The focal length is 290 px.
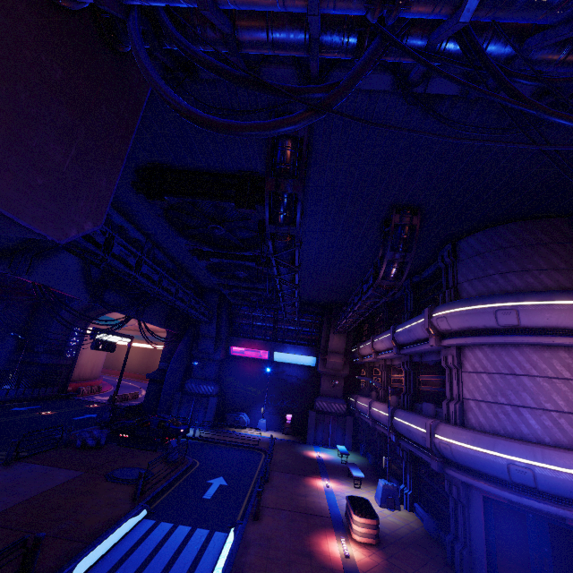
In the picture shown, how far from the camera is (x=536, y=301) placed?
9188 millimetres

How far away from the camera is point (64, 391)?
114 feet

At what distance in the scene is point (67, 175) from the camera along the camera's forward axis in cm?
494

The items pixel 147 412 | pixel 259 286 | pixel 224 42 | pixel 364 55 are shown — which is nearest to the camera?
pixel 364 55

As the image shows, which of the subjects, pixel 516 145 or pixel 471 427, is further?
pixel 471 427

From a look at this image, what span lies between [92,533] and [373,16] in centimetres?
1504

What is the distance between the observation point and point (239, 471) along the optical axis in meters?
17.3

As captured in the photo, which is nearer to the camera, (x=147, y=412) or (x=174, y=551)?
(x=174, y=551)

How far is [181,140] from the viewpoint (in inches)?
376

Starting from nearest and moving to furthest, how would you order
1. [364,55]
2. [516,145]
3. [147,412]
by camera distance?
[516,145]
[364,55]
[147,412]

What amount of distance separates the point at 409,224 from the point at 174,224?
10.5 metres

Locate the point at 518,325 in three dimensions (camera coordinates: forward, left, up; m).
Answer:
(9.50, -7.70, -1.29)

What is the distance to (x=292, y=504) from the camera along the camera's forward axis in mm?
13359

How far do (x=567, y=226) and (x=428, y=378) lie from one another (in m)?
8.60

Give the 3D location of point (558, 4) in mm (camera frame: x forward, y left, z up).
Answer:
(3611, -3425, 3561)

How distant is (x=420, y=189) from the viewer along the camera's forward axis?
34.0 ft

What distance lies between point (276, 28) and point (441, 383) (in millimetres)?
14434

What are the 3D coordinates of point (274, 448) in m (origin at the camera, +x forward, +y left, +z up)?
(22.88, 0.97, -12.90)

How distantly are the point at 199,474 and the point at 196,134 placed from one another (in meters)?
16.9

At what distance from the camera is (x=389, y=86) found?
658 centimetres

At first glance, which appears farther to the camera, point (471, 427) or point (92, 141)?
point (471, 427)

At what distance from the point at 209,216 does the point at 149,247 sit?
305 inches

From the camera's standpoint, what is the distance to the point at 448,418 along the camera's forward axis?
37.9 ft
